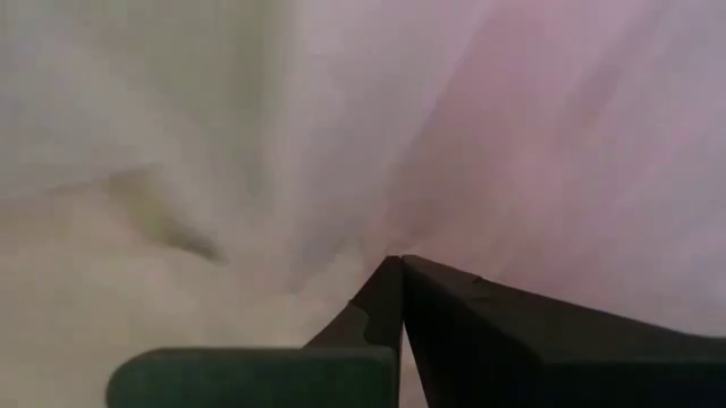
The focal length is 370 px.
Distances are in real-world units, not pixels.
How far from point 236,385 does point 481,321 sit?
0.040m

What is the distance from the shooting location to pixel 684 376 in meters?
0.035

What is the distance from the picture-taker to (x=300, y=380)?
3.6cm

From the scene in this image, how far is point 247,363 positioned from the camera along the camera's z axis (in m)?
0.035

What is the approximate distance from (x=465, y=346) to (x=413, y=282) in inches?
1.06

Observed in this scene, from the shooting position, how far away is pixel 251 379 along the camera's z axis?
1.41 inches

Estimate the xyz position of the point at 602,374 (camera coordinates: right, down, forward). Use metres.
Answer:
(0.023, 0.016, 0.035)

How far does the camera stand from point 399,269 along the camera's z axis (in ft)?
0.316

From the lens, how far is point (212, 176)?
0.143m

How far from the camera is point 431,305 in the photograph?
2.89 inches

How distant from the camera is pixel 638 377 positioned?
3.5 cm

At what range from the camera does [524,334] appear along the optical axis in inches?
2.02

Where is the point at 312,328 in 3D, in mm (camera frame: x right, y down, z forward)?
(-23, 53, 160)

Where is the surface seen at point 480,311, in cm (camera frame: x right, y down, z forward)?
(2.0, 1.8, 6.2)
